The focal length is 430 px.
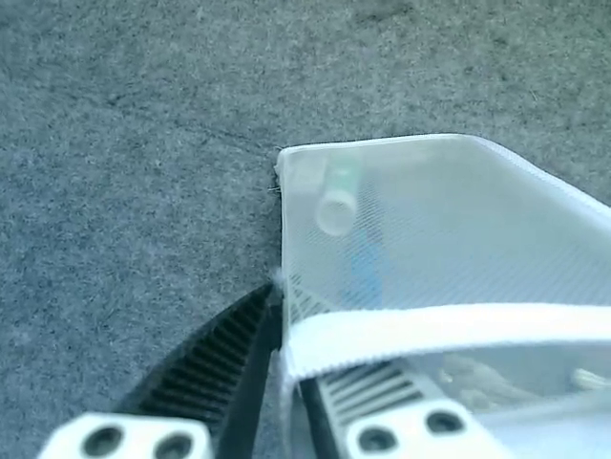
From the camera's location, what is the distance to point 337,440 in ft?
0.238

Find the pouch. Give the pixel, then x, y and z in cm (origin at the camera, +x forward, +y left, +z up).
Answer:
[430,221], at (24.6, -7.1, 0.4)

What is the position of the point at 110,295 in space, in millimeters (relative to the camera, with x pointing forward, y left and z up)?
(271, 122, -41)

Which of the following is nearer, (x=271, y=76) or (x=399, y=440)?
(x=399, y=440)

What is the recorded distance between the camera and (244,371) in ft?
0.310

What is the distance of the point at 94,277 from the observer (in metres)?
0.273

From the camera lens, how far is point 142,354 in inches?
10.43

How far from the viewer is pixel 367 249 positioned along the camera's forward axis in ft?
0.809

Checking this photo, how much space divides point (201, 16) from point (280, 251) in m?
0.165

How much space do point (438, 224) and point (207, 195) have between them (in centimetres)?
14.2

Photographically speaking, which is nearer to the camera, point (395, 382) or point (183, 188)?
point (395, 382)

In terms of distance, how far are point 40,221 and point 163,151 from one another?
3.59 inches

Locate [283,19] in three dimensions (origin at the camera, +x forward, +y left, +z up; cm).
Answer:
(28.5, 1.5, 13.7)

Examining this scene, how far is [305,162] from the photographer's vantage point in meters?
0.270

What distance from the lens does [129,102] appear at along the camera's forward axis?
28.5 cm

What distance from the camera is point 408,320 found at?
98mm

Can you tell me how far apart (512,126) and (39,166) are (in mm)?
303

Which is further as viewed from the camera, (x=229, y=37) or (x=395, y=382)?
(x=229, y=37)
